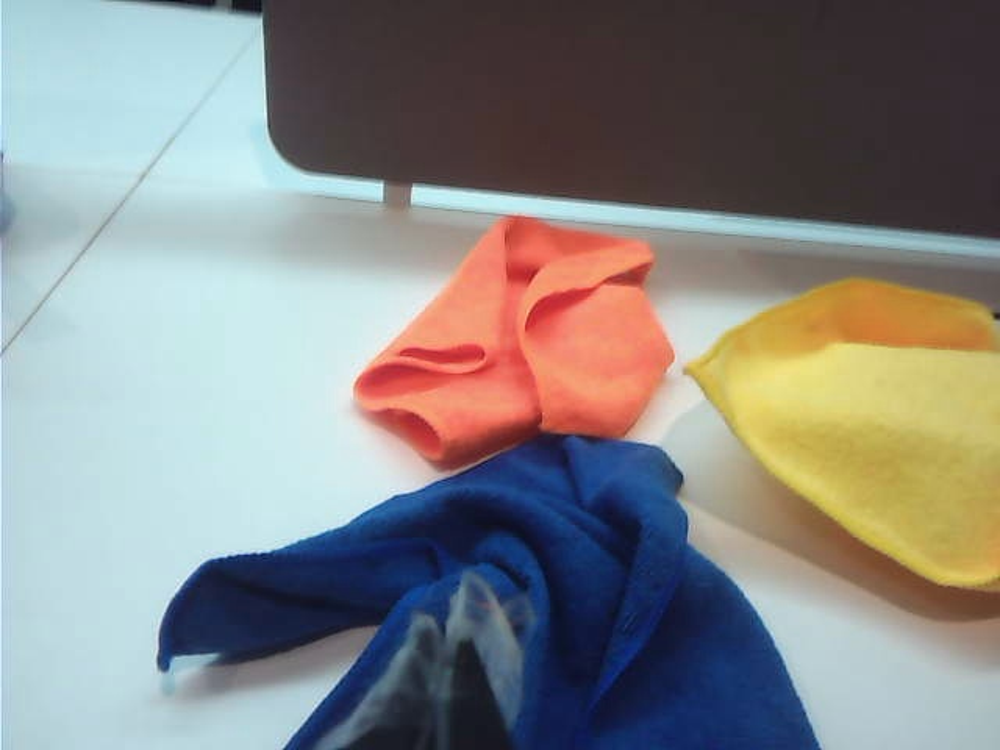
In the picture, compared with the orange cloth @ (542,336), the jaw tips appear lower.
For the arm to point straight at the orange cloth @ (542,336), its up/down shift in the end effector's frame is 10.1 cm down.
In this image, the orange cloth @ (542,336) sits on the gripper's right.
